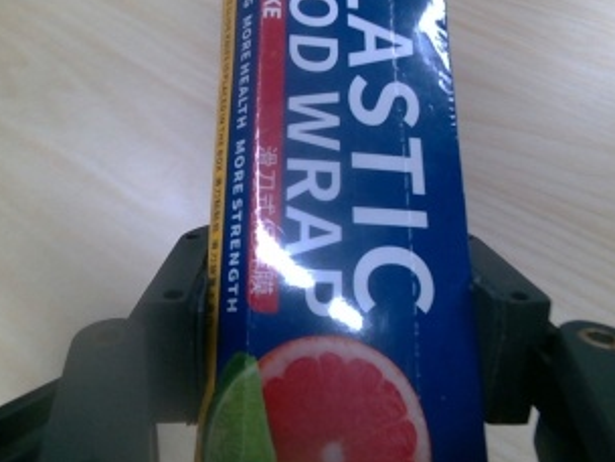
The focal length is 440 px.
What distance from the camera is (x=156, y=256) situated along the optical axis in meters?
0.205

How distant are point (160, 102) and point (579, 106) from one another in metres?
0.215

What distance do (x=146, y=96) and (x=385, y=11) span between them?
0.625ft

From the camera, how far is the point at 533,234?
0.203 meters

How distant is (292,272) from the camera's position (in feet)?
0.206

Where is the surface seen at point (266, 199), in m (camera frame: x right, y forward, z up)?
(-0.006, 0.066, 0.005)

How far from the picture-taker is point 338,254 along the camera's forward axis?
0.064 m

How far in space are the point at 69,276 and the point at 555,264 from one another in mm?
222

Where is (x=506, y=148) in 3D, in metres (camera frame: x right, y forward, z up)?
(0.096, 0.218, 0.040)

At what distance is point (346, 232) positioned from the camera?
0.066 meters

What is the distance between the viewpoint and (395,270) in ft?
0.213

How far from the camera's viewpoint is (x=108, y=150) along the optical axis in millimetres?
226

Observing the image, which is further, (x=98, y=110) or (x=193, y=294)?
(x=98, y=110)

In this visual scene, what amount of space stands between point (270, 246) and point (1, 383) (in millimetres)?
192

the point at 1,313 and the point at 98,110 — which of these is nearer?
the point at 1,313

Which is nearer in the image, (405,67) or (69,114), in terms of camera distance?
(405,67)

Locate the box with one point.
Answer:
[342,171]

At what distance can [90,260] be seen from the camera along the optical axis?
20.6 centimetres
